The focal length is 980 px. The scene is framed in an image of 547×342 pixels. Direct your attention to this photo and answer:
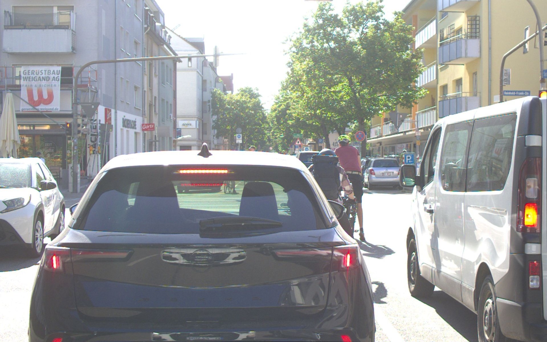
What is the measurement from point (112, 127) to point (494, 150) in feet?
132

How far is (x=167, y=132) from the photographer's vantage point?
71.2 meters

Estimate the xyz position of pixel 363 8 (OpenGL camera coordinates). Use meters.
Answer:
(5.43, 9.28, -57.44)

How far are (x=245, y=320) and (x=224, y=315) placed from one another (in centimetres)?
11

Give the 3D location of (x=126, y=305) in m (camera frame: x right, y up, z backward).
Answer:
(-0.69, -0.65, -4.60)

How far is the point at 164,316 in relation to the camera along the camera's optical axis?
14.8 ft

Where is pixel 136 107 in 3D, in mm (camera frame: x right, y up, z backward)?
(-7860, 3455, -56621)

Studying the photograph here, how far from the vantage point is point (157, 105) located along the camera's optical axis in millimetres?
66845

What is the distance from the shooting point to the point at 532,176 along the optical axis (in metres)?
6.31

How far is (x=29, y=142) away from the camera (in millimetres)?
43128

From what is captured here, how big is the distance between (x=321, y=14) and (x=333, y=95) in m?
5.83

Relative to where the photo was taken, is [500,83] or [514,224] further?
[500,83]

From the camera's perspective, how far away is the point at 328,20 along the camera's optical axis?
56.4 meters

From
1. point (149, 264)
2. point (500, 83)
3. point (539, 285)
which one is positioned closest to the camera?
point (149, 264)

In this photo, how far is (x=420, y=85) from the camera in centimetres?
5688

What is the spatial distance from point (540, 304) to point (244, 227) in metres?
2.45

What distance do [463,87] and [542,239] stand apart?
49.5 m

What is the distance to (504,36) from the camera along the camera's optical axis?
46904 mm

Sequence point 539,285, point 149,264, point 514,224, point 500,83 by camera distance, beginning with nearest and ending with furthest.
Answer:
point 149,264
point 539,285
point 514,224
point 500,83

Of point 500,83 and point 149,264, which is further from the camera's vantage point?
point 500,83

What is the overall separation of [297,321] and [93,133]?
43160 millimetres

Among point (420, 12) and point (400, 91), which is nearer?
point (400, 91)

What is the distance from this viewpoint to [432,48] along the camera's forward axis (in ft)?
224
